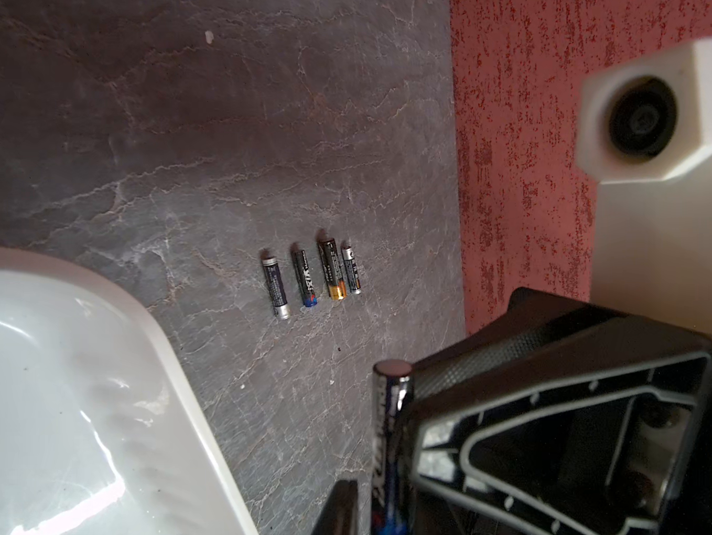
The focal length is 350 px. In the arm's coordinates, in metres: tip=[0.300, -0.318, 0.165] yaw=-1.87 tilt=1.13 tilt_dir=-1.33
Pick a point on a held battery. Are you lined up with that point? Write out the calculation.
Held battery: pixel (388, 458)
Going straight down, the gripper lands at: (189, 434)
Error right in the image ≈ -0.012 m, ignoring height (the point only appears right of the landing spot because of the viewpoint)
Error up in the image ≈ 0.014 m, ignoring height (the point only appears below the landing spot because of the viewpoint)
Image right, in the arm's axes = (cos(yaw), sin(yaw)) = (cos(-1.87), sin(-1.87)) = (-0.295, -0.956)
Image up, in the arm's axes = (-sin(yaw), cos(yaw)) = (0.956, -0.295)
Move = error right · image right + error up · image up = -0.012 · (-0.295, -0.956) + 0.014 · (0.956, -0.295) = (0.017, 0.007) m
New position = tip + move = (0.300, -0.318) + (0.017, 0.007) = (0.317, -0.311) m
Length of the move = √(0.017² + 0.007²) = 0.018 m
Lined up (within 0.02 m)? 0.018 < 0.02, so yes
